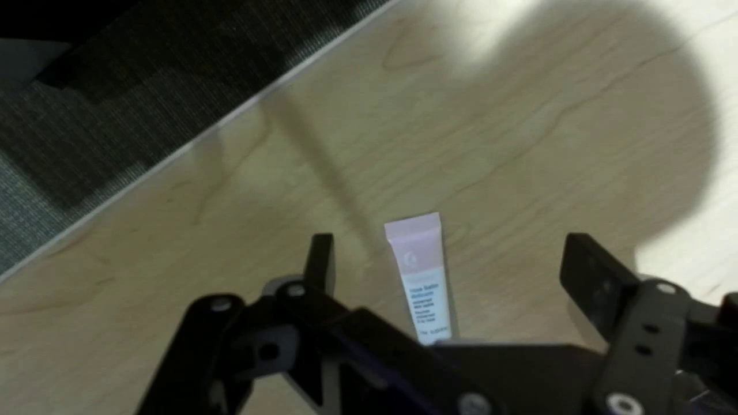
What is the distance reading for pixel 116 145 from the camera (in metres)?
0.91

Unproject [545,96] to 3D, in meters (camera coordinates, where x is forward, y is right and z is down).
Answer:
(0.174, 0.071, -0.046)

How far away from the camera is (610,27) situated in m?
0.17

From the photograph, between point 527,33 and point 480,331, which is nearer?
point 527,33

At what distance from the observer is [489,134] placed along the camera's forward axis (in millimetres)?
177

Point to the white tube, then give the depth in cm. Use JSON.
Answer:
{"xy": [424, 280], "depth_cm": 18.6}

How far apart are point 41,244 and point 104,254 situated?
3.323 ft

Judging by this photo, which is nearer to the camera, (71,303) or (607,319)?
(607,319)

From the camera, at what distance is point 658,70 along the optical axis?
174 millimetres

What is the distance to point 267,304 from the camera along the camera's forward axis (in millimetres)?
116

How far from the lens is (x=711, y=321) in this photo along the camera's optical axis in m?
0.11

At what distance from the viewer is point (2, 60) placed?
2.506 feet

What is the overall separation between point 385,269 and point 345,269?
0.02 m

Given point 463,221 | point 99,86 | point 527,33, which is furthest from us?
point 99,86

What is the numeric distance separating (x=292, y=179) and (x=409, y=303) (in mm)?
75

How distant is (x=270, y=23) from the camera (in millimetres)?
861

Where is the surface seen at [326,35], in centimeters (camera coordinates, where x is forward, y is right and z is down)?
(87.9, -9.3, -36.1)

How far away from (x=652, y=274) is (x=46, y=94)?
3.498 ft
